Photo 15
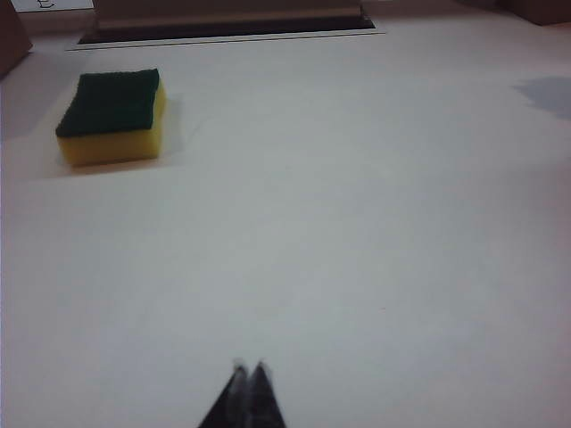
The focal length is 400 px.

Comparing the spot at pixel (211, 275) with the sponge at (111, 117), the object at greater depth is the sponge at (111, 117).
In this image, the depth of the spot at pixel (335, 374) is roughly 19.5 cm.
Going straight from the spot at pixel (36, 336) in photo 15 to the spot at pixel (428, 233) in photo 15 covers 23.3 cm.
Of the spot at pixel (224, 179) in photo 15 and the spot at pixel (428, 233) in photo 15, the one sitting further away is the spot at pixel (224, 179) in photo 15.
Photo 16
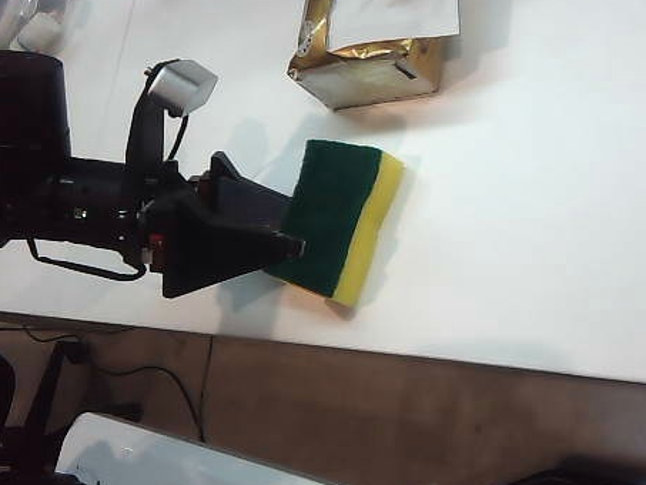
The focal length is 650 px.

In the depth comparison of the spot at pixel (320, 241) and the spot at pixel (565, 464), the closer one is the spot at pixel (320, 241).
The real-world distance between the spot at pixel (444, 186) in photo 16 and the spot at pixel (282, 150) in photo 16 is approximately 16.7 cm.
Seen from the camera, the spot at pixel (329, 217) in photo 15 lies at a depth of 27.4 cm.
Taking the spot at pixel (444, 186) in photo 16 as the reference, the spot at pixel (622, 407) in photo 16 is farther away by 63.7 cm.
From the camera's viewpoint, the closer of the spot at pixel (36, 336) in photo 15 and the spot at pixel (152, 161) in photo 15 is the spot at pixel (36, 336) in photo 15.
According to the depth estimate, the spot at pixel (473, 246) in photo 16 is 38.4 cm from the camera.
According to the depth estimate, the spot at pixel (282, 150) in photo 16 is 53.0 cm from the camera.
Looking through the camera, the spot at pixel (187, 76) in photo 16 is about 39.0 cm away.
